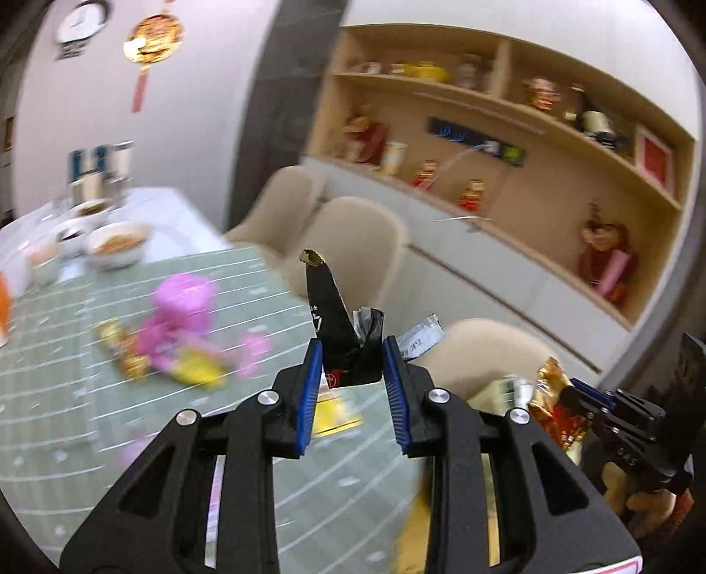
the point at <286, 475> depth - 24.7 cm
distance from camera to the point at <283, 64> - 125.5 cm
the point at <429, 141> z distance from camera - 115.6 cm
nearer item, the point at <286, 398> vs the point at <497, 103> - the point at <286, 398>
